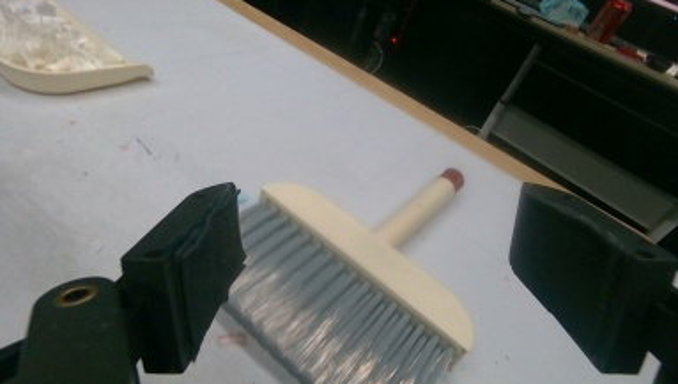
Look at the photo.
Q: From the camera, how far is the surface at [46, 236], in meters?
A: 0.208m
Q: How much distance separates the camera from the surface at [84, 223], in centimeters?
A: 22.1cm
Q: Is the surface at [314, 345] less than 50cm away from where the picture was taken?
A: yes
